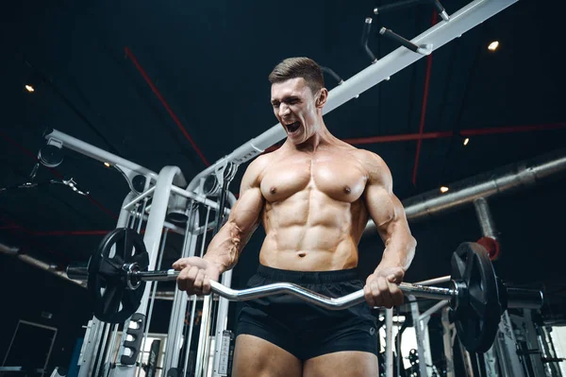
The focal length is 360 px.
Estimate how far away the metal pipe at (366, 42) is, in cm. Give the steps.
Edges: (366, 17), (372, 63)
Physical size: about 35.0 cm
Size in the image = sqrt((372 - 366)^2 + (63 - 17)^2) = 46 px
Depth = focal length * physical size / size in the image = 360 * 35.0 / 46 = 273.9 cm
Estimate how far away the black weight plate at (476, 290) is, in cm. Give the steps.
Edges: (474, 241), (478, 353)
Physical size: about 37.9 cm
Size in the image = sqrt((478 - 474)^2 + (353 - 241)^2) = 112 px
Depth = focal length * physical size / size in the image = 360 * 37.9 / 112 = 121.8 cm
